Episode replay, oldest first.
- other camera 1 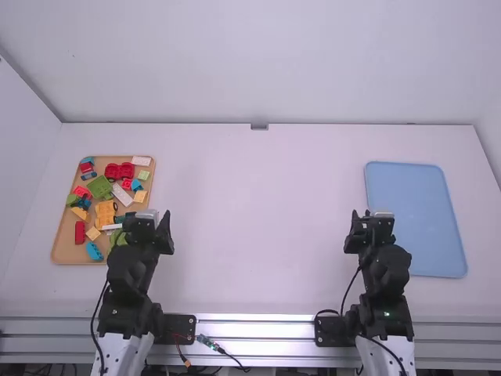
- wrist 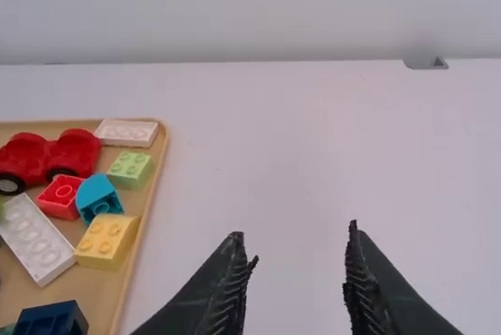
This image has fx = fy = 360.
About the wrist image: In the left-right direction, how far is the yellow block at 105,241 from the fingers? Left 5.9 inches.
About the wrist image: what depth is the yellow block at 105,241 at Roughly 11.2 inches.
